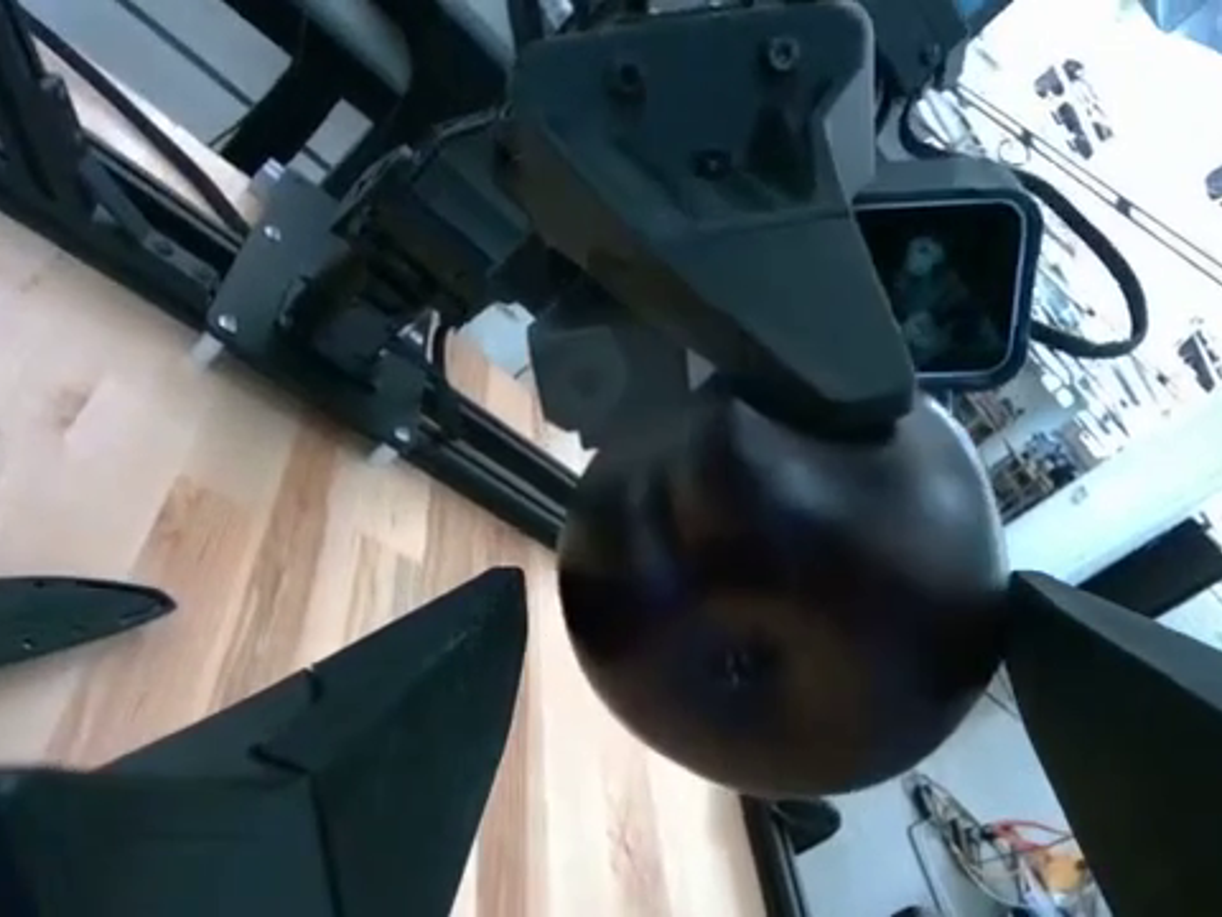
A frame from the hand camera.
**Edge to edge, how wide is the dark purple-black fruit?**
5.3 centimetres

